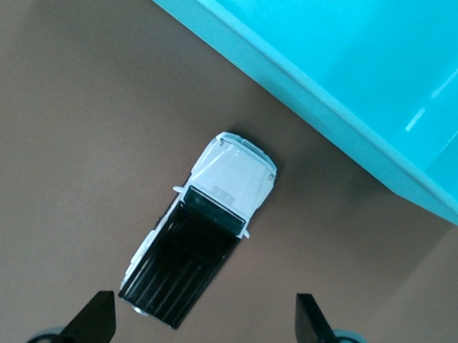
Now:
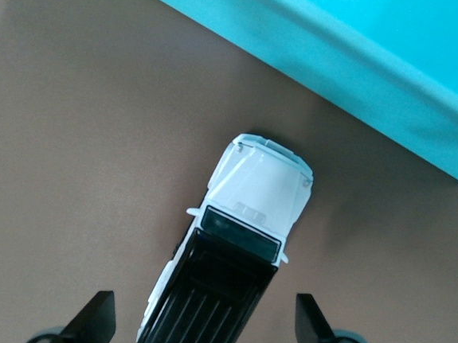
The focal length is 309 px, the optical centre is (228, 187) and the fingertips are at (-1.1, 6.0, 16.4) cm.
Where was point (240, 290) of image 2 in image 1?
[209, 254]
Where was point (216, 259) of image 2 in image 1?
[193, 227]
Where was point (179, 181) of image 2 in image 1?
[167, 164]
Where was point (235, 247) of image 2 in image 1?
[209, 220]
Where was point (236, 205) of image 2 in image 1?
[213, 188]
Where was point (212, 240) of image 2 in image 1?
[191, 213]
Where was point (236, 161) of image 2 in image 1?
[216, 153]
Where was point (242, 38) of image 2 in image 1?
[232, 56]
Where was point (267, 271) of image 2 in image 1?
[231, 241]
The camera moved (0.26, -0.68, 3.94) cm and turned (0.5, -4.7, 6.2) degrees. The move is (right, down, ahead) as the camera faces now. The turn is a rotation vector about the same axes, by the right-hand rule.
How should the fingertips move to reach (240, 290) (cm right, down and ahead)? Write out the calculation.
Match in image 1: (209, 254)
Lens distortion: small
Corrected for the turn = (209, 254) rotated by (-0.5, 4.7, -6.2) degrees = (242, 257)
Shift in y = 257 − 290 = -33 px
Pixels from centre = 257 − 187 = 70 px
Depth = (focal length × move down − pixels from centre × move ahead) ÷ shift = (309 × (-0.68) − 70 × 3.94) ÷ (-33) = (-210.12 − 275.8) ÷ (-33) = -485.92 ÷ (-33) = 14.7 cm
Right of the camera = (x − centre x) × depth ÷ focal length = (240 − 228) × 14.7 ÷ 309 = 0.6 cm
Down from the camera = (y − centre y) × depth ÷ focal length = (290 − 187) × 14.7 ÷ 309 = 4.9 cm
Offset = (right, down, depth) − fingertips = (0.6, 4.9, 14.7) − (-1.1, 6.0, 16.4) = (1.7, -1.1, -1.7) cm
If I closed now, would that point be between the fingertips? maybe
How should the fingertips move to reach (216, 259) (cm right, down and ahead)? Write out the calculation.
Match in image 1: (193, 227)
Lens distortion: small
Corrected for the turn = (193, 227) rotated by (-0.5, 4.7, -6.2) degrees = (223, 232)
Shift in y = 232 − 259 = -27 px
Pixels from centre = 232 − 187 = 45 px
Depth = (focal length × move down − pixels from centre × move ahead) ÷ shift = (309 × (-0.68) − 45 × 3.94) ÷ (-27) = (-210.12 − 177.3) ÷ (-27) = -387.42 ÷ (-27) = 14.3 cm
Right of the camera = (x − centre x) × depth ÷ focal length = (216 − 228) × 14.3 ÷ 309 = -0.6 cm
Down from the camera = (y − centre y) × depth ÷ focal length = (259 − 187) × 14.3 ÷ 309 = 3.3 cm
Offset = (right, down, depth) − fingertips = (-0.6, 3.3, 14.3) − (-1.1, 6.0, 16.4) = (0.5, -2.7, -2.1) cm
If I closed now, would that point be between the fingertips? no
